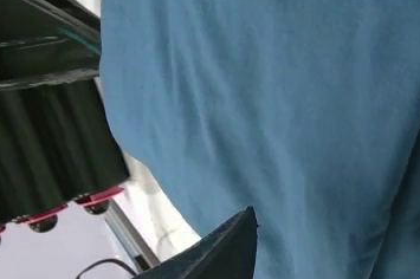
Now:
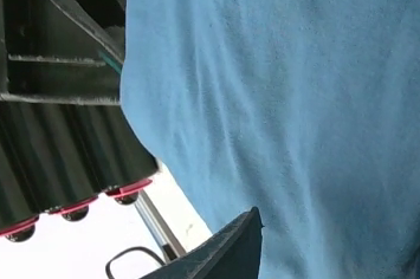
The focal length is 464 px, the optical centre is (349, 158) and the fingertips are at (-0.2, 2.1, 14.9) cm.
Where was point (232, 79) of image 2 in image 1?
[207, 64]
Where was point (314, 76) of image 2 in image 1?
[284, 53]
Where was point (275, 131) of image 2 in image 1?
[249, 111]
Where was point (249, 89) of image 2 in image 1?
[223, 71]
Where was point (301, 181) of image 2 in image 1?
[276, 158]
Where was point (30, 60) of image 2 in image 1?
out of view
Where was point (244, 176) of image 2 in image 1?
[220, 158]
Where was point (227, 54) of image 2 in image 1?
[203, 40]
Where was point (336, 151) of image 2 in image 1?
[312, 121]
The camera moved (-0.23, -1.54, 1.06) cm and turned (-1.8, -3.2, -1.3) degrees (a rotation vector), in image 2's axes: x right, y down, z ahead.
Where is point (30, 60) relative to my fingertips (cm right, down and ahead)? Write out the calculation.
In image 1: out of view, so can't triangulate
Depth ≈ 25.8 cm
Right of the camera ≈ -18.0 cm
Down from the camera ≈ -5.5 cm
Offset = (right, down, depth) − fingertips = (-18.0, -5.5, 25.8) − (-0.2, 2.1, 14.9) = (-17.8, -7.6, 10.9) cm
Would the fingertips close on that exact spot? no
